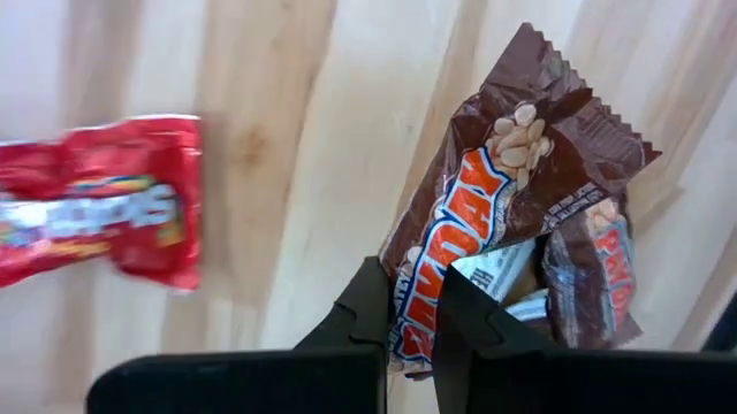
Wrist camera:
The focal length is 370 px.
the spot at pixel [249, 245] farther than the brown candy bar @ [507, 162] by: 3 inches
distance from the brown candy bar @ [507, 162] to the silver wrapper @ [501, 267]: 3 inches
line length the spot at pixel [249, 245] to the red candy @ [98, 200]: 2 inches
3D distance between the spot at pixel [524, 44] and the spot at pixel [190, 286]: 6 inches
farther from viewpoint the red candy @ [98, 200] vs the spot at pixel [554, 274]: The spot at pixel [554, 274]
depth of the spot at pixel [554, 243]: 6 inches
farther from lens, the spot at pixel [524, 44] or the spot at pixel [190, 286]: The spot at pixel [190, 286]
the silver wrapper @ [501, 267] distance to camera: 6 inches
